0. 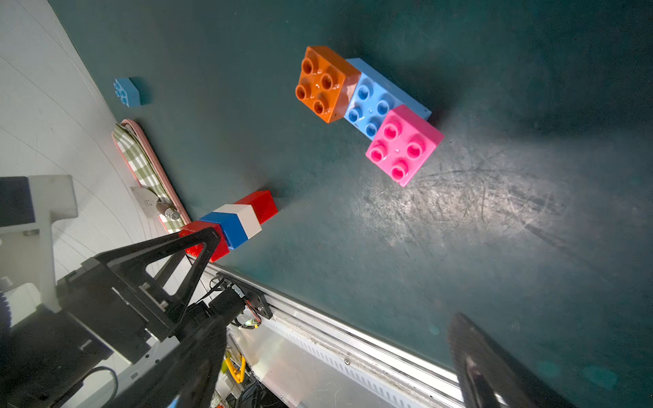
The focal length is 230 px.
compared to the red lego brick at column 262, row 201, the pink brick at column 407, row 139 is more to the right in this shot.
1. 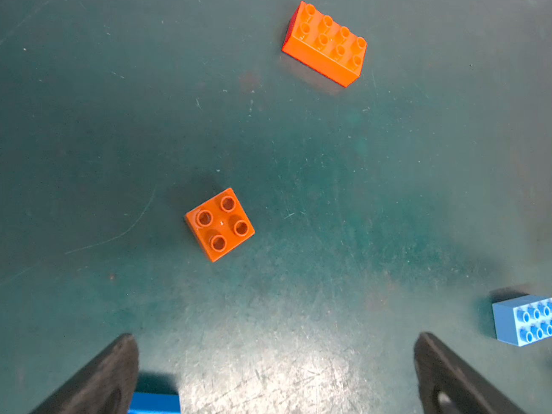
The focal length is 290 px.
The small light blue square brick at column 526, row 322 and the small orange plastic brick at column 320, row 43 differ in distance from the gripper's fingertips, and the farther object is the small light blue square brick.
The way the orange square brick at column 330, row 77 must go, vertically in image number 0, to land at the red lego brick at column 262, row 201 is down.
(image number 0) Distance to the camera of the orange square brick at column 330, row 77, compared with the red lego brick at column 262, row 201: closer.
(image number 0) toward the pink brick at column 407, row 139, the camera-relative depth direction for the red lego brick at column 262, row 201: closer
